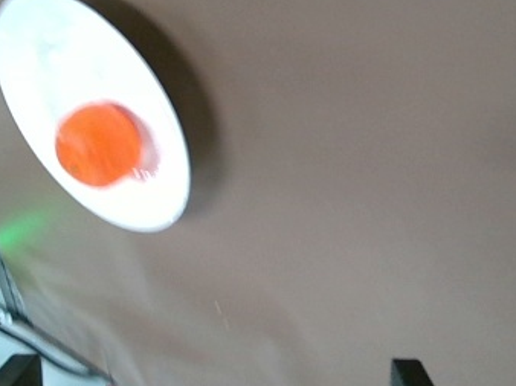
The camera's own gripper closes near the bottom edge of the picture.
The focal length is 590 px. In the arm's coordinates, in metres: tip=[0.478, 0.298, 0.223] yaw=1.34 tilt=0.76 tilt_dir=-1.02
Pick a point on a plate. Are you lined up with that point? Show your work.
Plate: at (64, 58)
Where the gripper would land if lowered straight down: (470, 61)
Offset right in the image ≈ -0.335 m
Offset up in the image ≈ -0.087 m
Image right, in the arm's axes = (cos(yaw), sin(yaw)) = (cos(1.34), sin(1.34)) = (0.229, 0.973)
Image up, in the arm's axes = (-sin(yaw), cos(yaw)) = (-0.973, 0.229)
Move = offset right · image right + offset up · image up = -0.335 · (0.229, 0.973) + (-0.087) · (-0.973, 0.229) = (0.008, -0.346) m
Target = tip + move = (0.478, 0.298) + (0.008, -0.346) = (0.486, -0.048) m
Distance to move = √(0.008² + (-0.346)²) = 0.346 m
Lined up (within 0.02 m)? 0.346 ≥ 0.02, so no
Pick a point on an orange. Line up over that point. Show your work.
Orange: at (98, 139)
Where the gripper would land if lowered straight down: (470, 61)
Offset right in the image ≈ -0.264 m
Offset up in the image ≈ -0.124 m
Image right, in the arm's axes = (cos(yaw), sin(yaw)) = (cos(1.34), sin(1.34)) = (0.229, 0.973)
Image up, in the arm's axes = (-sin(yaw), cos(yaw)) = (-0.973, 0.229)
Move = offset right · image right + offset up · image up = -0.264 · (0.229, 0.973) + (-0.124) · (-0.973, 0.229) = (0.060, -0.285) m
Target = tip + move = (0.478, 0.298) + (0.060, -0.285) = (0.538, 0.013) m
Distance to move = √(0.060² + (-0.285)²) = 0.291 m
Already lined up (within 0.02 m)? 0.291 ≥ 0.02, so no
